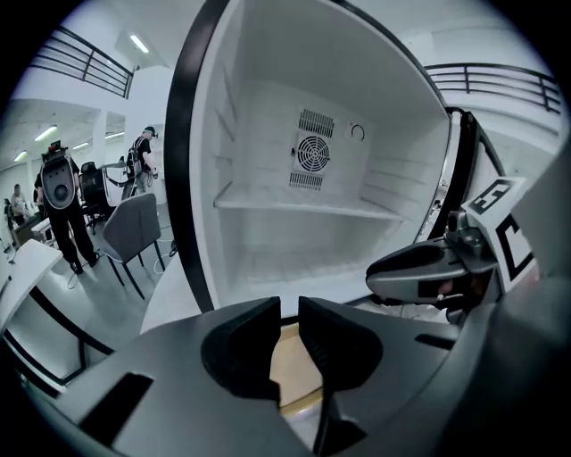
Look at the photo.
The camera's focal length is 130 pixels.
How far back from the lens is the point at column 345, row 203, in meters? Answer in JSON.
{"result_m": 0.233}
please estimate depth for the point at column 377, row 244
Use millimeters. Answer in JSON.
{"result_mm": 311}
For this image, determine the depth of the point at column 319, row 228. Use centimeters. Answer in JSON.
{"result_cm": 39.5}
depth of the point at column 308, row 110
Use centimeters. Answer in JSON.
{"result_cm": 23.8}
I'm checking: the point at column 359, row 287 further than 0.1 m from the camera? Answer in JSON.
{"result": true}
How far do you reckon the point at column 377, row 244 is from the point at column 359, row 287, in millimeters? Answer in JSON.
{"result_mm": 123}
